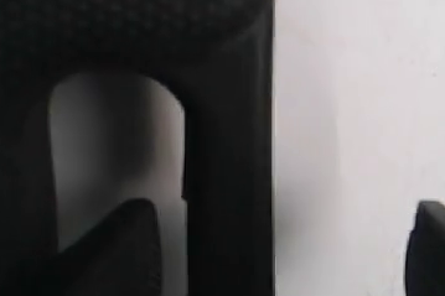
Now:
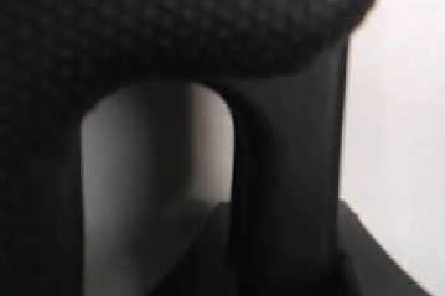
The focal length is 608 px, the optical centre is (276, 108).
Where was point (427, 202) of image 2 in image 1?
out of view
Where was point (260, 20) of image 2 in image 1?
moved
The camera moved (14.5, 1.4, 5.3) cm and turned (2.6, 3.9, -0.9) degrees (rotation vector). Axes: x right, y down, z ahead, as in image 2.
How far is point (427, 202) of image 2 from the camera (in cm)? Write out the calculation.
Same point in image 1: out of view, so can't triangulate
Estimated depth ≈ 14.2 cm
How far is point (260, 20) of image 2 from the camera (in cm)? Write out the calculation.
Same point in image 1: it moved, so can't triangulate
Estimated depth ≈ 6.6 cm
